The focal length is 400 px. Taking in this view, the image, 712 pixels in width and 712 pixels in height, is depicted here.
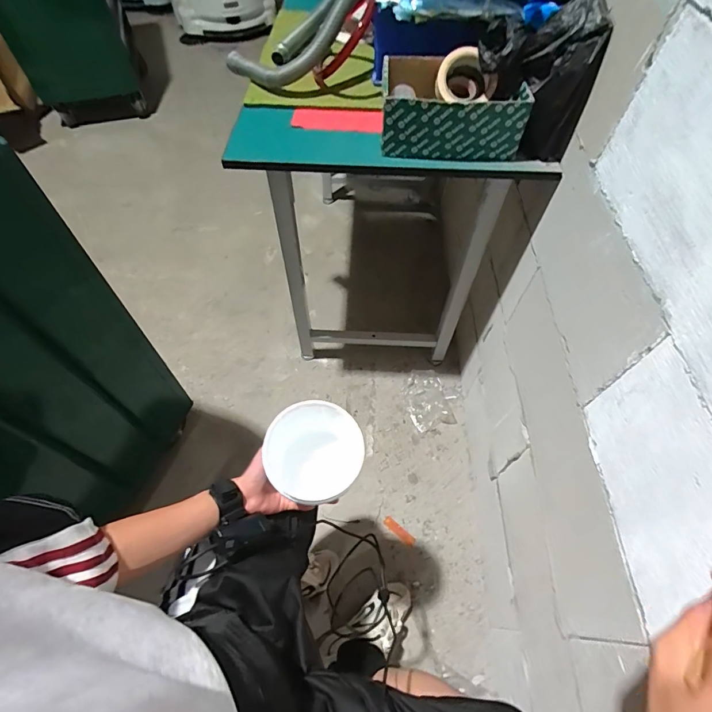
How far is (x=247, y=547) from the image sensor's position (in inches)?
21.24

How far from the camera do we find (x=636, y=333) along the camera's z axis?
0.494m

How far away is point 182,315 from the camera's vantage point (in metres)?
1.327

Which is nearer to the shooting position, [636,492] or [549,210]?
[636,492]

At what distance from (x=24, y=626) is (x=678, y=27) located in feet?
2.646

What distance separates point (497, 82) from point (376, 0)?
24.7 centimetres

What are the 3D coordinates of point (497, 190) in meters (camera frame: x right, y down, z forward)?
(0.272, -0.319, 0.770)

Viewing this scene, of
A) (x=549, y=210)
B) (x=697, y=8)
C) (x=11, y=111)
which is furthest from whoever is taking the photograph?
(x=11, y=111)

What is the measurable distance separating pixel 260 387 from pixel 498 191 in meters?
0.808

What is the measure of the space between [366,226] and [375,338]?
1.759 feet

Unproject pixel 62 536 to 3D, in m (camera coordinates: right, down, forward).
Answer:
(-0.282, 0.174, 0.385)

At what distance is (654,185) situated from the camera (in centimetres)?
47.8

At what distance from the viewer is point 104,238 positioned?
1473 mm

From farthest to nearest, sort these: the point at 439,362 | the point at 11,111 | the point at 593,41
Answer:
the point at 11,111 > the point at 439,362 > the point at 593,41

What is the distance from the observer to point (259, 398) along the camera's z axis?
1186 mm

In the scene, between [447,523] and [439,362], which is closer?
[447,523]

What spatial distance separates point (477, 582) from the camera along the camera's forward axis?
998 millimetres

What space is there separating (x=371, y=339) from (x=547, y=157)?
0.656 meters

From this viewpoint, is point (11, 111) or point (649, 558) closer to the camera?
point (649, 558)

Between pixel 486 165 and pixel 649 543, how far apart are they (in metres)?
0.607

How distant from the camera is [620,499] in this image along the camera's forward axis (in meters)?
0.516

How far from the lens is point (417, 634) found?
3.117ft

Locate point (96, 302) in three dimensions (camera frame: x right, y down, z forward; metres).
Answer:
(-0.689, -0.142, 1.064)
